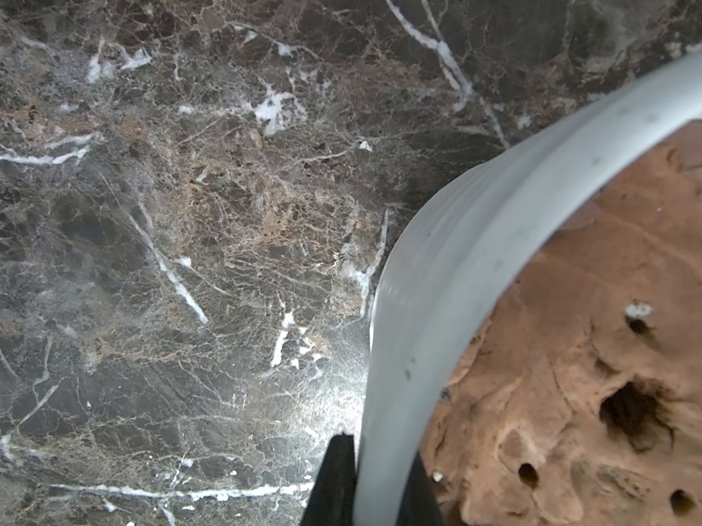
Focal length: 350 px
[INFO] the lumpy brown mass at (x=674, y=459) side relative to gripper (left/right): Right
